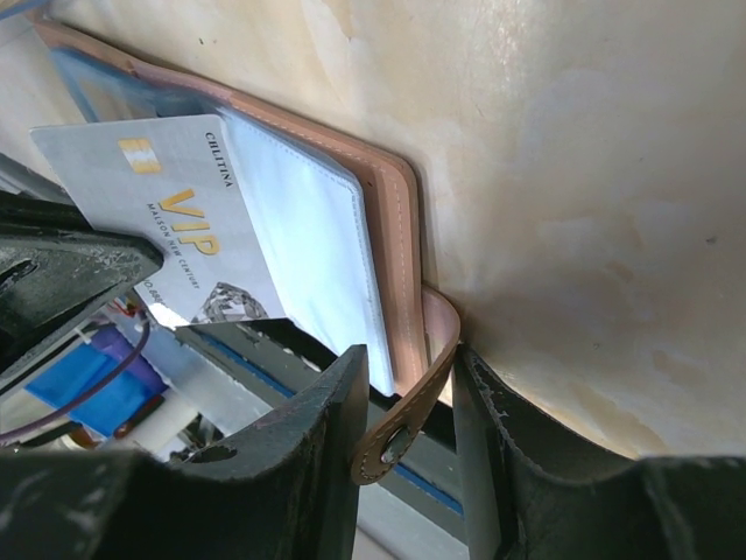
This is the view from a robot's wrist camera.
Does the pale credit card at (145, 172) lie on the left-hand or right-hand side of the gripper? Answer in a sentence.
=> With respect to the fingers, the pale credit card at (145, 172) is located on the left.
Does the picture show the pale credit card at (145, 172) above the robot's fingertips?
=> Yes.
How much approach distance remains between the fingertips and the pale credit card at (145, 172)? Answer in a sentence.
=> The axial distance from the jaws to the pale credit card at (145, 172) is 36 mm.
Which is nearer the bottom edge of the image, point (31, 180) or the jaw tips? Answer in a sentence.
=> The jaw tips are nearer the bottom of the image than point (31, 180).
